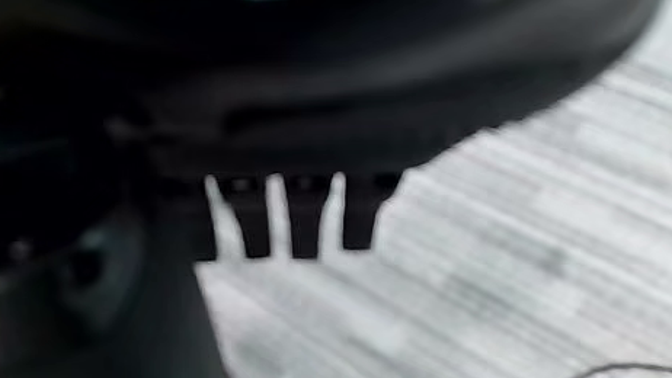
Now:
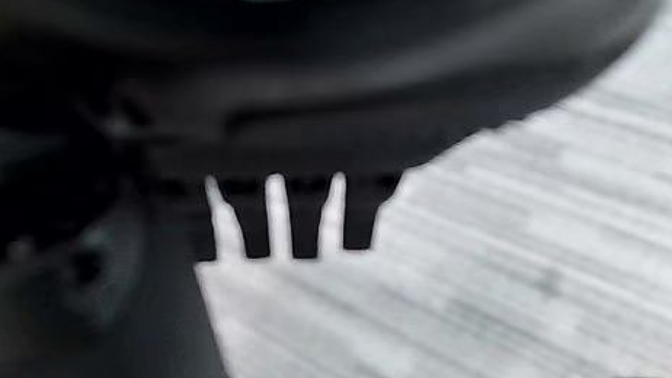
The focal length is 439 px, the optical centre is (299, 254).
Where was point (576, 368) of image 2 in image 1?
[573, 351]
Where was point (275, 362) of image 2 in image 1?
[265, 329]
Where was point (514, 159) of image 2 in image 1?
[528, 131]
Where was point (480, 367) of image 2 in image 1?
[474, 345]
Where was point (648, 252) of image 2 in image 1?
[659, 237]
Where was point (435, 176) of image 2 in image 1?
hidden
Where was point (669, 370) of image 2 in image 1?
[669, 359]
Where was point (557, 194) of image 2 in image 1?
[571, 170]
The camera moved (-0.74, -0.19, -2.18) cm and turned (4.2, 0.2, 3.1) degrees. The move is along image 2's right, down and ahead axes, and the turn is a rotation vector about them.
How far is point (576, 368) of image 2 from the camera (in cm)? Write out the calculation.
Match in image 1: (573, 351)
Lens distortion: small
Without the rotation = (573, 351) rotated by (-4.2, -0.2, -3.1) degrees = (582, 370)
Disparity in x = 582 - 576 = 6 px, too small to triangulate
Depth ≈ 50.0 cm
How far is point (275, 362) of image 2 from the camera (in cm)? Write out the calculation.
Match in image 1: (265, 329)
Lens distortion: small
Without the rotation = (265, 329) rotated by (-4.2, -0.2, -3.1) degrees = (268, 364)
Disparity in x = 268 - 275 = -7 px, too small to triangulate
Depth ≈ 57.1 cm
